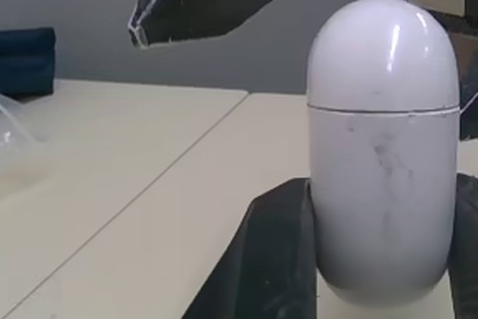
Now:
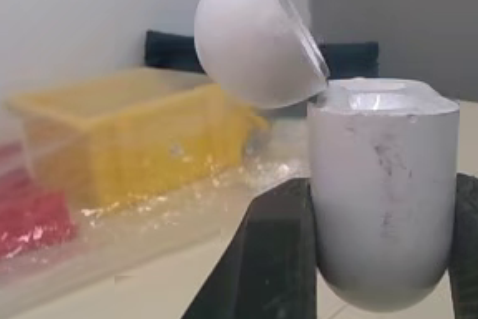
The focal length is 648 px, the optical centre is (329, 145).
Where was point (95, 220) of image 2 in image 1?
out of view
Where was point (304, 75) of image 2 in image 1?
moved
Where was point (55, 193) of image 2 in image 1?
out of view
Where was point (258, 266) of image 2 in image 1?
on the gripper
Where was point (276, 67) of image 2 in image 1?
moved
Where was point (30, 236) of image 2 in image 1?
out of view
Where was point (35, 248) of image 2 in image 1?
out of view
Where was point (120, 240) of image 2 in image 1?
out of view
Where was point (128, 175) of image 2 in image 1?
out of view
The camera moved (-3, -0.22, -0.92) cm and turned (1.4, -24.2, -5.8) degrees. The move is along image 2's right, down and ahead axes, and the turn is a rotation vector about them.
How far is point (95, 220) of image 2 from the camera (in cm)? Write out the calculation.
Same point in image 1: out of view, so can't triangulate
Depth by eye ≈ 46.5 cm
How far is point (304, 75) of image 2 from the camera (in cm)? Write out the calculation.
Same point in image 1: it moved, so can't triangulate
Depth by eye ≈ 9.0 cm
